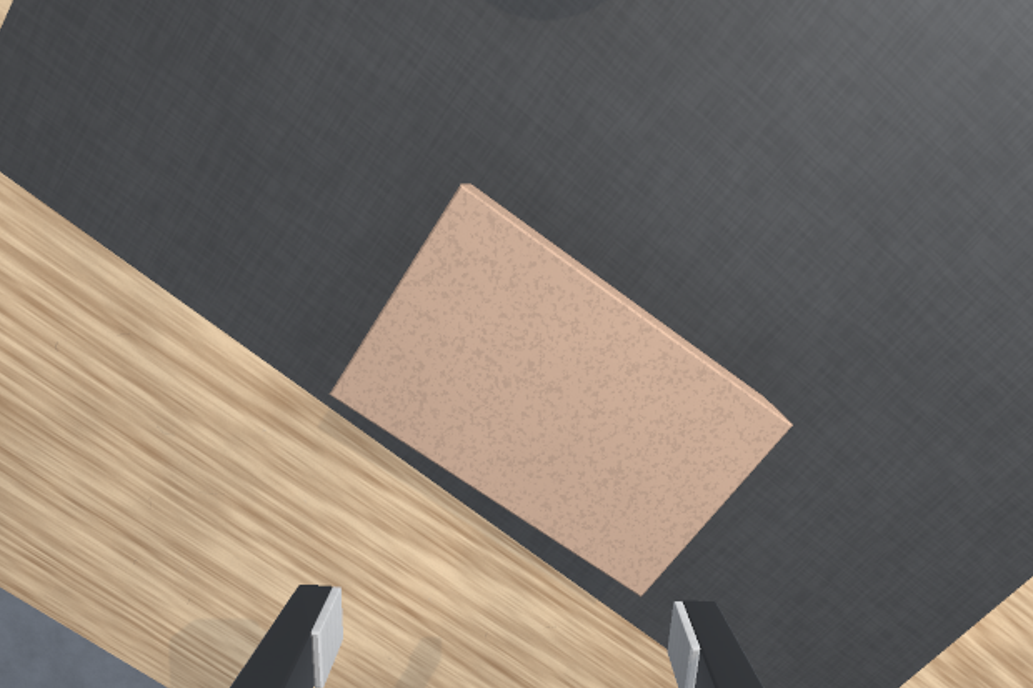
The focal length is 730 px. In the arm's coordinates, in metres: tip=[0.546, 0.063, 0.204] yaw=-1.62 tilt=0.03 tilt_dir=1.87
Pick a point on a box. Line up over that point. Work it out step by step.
Box: pixel (557, 393)
Spot straight below the gripper: (526, 409)
Error right in the image ≈ 0.011 m
Error up in the image ≈ 0.007 m
Image right, in the arm's axes = (cos(yaw), sin(yaw)) = (cos(-1.62), sin(-1.62)) = (-0.049, -0.999)
Image up, in the arm's axes = (-sin(yaw), cos(yaw)) = (0.999, -0.049)
Move = error right × image right + error up × image up = 0.011 × (-0.049, -0.999) + 0.007 × (0.999, -0.049) = (0.006, -0.011) m
Goal = tip + move = (0.546, 0.063) + (0.006, -0.011) = (0.552, 0.052) m
Length of the move = √(0.006² + (-0.011)²) = 0.013 m
Lined up before the move (within 0.02 m)? 0.013 < 0.02, so yes
